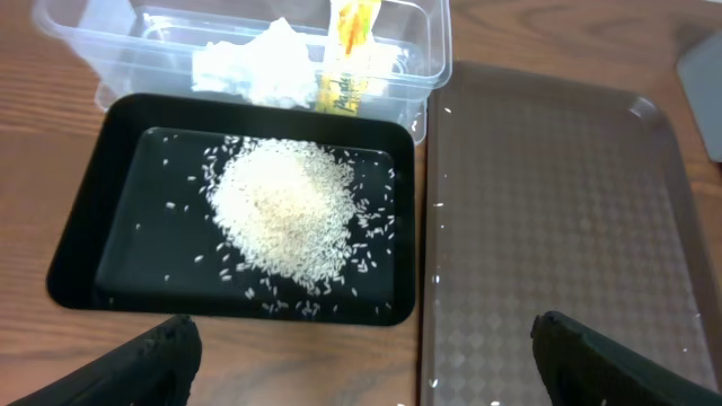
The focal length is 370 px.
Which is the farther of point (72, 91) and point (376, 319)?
point (72, 91)

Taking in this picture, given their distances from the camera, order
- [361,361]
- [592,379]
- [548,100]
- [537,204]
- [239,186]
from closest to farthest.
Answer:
[592,379] < [361,361] < [239,186] < [537,204] < [548,100]

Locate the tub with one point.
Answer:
(134, 23)

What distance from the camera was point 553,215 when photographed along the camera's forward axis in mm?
382

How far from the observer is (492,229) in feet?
1.202

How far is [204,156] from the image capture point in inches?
13.84

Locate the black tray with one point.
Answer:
(124,226)

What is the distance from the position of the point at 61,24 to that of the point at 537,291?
1.507 ft

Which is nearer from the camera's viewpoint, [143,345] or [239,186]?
[143,345]

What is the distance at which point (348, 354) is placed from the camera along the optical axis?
0.309 metres

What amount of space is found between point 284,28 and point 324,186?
0.602 feet

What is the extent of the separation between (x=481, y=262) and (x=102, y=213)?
339 millimetres

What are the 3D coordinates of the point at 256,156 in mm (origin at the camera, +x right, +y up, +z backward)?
(-105, 47, -359)

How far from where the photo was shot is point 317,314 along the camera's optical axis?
1.029 feet

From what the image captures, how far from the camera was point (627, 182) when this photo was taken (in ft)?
1.351

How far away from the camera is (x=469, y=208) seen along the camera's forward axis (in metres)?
0.371

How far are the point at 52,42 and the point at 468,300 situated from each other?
0.497 meters

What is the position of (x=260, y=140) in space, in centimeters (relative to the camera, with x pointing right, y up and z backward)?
(-10.4, 6.4, -36.7)

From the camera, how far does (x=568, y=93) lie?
0.445 m
